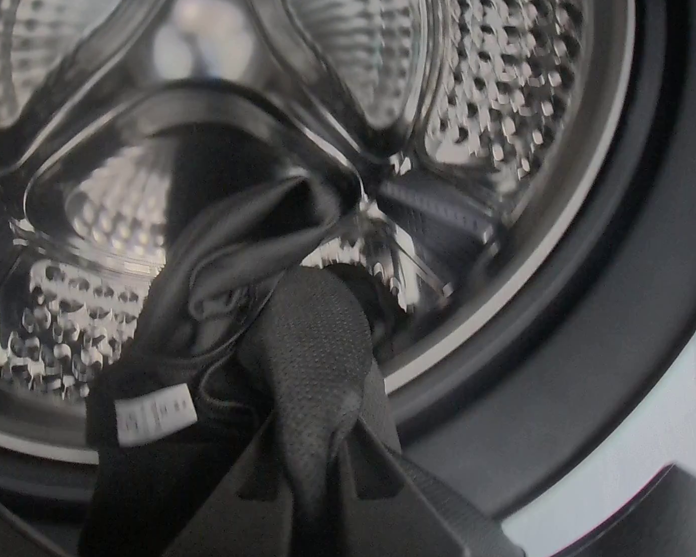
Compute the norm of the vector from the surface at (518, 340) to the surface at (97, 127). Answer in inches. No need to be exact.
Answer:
13 inches
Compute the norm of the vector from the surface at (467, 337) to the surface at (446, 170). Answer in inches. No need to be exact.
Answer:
9 inches
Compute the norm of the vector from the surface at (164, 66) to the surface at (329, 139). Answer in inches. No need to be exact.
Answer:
7 inches
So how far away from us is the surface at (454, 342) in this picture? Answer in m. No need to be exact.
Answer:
0.12 metres
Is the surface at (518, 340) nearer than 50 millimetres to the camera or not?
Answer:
No
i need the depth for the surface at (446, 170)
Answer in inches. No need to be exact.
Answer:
11 inches
